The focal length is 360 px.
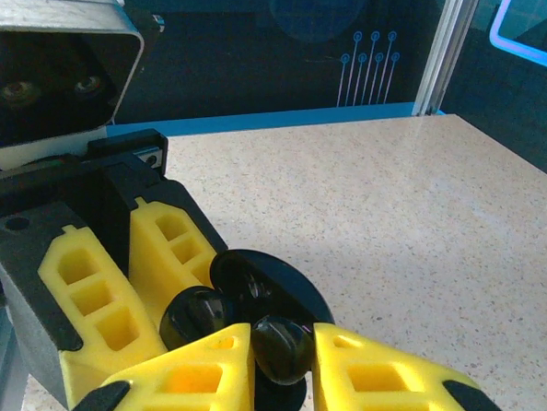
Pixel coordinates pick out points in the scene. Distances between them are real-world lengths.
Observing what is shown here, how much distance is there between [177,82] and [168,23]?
0.093 m

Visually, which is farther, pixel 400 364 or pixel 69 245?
pixel 69 245

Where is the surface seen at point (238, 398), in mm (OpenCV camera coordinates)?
(-6, 32, 60)

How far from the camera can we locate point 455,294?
0.365m

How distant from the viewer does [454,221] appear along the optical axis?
1.506ft

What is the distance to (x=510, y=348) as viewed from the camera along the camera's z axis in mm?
319

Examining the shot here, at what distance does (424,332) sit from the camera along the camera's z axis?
0.329m

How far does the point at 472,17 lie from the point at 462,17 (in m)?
0.020

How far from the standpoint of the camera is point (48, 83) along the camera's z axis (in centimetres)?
9.1

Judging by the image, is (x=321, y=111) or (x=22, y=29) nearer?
(x=22, y=29)

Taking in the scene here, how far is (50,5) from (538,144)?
69.7cm

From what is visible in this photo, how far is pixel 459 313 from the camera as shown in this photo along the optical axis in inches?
13.67

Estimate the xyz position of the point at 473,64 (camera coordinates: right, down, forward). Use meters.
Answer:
(0.384, -0.269, 0.683)

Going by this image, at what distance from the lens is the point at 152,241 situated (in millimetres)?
124

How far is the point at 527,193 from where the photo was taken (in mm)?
522

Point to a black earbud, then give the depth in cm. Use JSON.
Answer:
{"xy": [282, 344], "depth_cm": 8.2}

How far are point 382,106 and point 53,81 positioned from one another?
762 millimetres

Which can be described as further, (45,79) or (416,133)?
(416,133)
